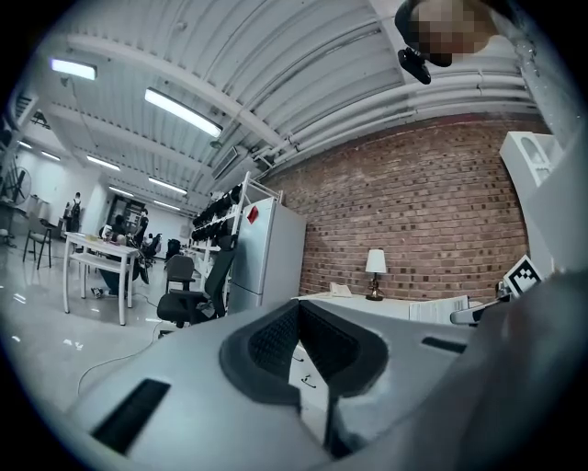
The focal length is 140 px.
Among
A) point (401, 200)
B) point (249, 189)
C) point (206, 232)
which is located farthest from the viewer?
point (206, 232)

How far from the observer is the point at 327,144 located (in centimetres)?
168.3

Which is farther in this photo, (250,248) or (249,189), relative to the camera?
(249,189)

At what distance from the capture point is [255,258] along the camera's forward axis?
1.131 metres

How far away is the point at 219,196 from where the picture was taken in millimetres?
2340

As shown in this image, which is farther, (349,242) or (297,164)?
(297,164)

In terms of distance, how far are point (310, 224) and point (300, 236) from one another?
8.79 inches

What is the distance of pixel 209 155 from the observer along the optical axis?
238.5cm

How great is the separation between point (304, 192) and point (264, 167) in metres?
1.041

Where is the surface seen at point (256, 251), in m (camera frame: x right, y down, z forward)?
(-0.333, 0.158, 1.142)

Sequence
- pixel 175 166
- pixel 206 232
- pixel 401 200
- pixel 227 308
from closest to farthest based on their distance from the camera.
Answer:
pixel 401 200 < pixel 227 308 < pixel 206 232 < pixel 175 166

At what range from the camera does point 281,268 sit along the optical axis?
1.227m

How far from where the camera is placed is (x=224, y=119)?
5.193 feet

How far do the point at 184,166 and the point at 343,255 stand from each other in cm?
396.2

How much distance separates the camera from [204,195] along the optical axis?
160.81 inches

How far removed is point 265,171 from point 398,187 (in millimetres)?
2076

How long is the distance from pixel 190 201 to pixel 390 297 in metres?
5.666

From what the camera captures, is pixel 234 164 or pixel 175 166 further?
pixel 175 166

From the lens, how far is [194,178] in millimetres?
2978

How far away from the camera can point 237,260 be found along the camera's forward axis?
4.347 ft

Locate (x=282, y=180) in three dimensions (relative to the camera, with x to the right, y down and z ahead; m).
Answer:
(-0.224, -0.864, 2.196)

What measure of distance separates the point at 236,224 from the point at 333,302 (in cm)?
121.7

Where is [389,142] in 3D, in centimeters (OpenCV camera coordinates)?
(100.9, -98.8, 117.6)
